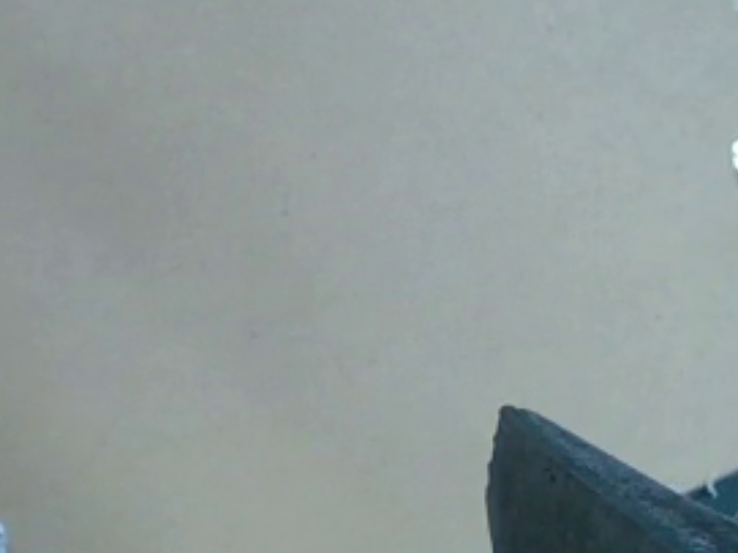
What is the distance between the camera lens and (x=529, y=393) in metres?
0.40

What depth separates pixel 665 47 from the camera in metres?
0.37

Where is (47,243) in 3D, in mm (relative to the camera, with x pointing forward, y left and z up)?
(363, 102, 10)

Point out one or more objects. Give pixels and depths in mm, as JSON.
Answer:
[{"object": "panel", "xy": [181, 115], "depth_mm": 357}]

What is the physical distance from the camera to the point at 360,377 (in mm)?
388

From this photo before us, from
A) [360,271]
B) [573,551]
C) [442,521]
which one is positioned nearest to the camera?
[573,551]

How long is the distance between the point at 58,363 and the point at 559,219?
0.17 m

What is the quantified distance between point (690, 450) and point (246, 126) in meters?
0.18

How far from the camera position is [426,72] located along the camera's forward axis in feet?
1.19

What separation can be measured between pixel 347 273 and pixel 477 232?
0.04 m

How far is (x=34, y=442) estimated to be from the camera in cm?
38.7

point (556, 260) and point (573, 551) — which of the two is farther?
point (556, 260)

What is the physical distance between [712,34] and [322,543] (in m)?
0.20

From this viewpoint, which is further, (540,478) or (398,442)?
(398,442)

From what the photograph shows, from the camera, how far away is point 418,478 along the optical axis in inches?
15.80

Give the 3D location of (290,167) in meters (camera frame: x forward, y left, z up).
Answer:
(0.366, 0.025, 0.034)

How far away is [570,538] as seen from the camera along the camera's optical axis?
0.12 m

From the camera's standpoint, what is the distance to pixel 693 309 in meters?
0.39
